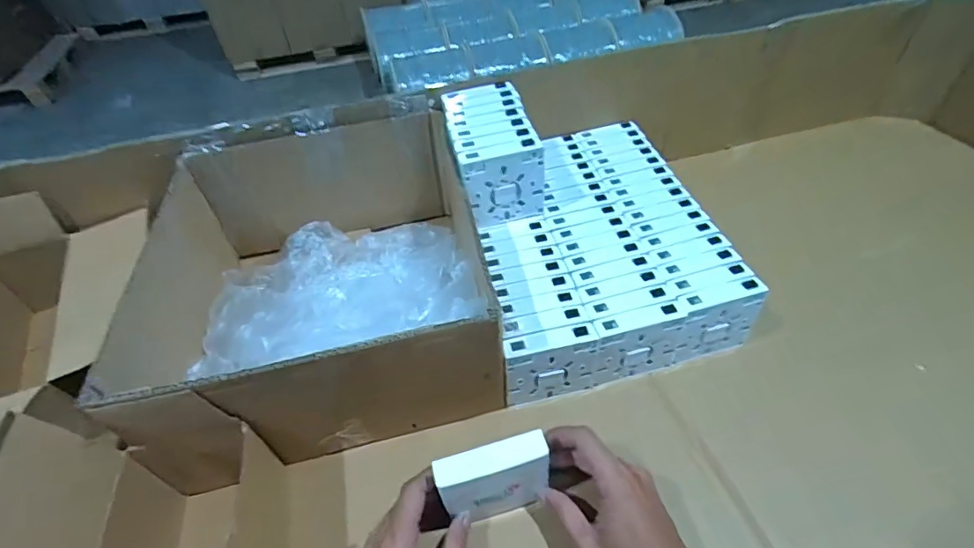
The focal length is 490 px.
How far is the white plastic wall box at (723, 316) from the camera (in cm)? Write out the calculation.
Edge pixels: (669, 360), (768, 291)
Actual size ≈ 12.1 cm
Apparent size = √((768 − 669)² + (360 − 291)²) = 121 px
Distance from the camera = focal length × actual size ÷ apparent size = 490 × 12.1 ÷ 121 = 49.0 cm
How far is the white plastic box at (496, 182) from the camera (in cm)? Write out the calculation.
Edge pixels: (464, 186), (545, 170)
Actual size ≈ 8.8 cm
Apparent size = √((545 − 464)² + (186 − 170)²) = 83 px
Distance from the camera = focal length × actual size ÷ apparent size = 490 × 8.8 ÷ 83 = 52.0 cm
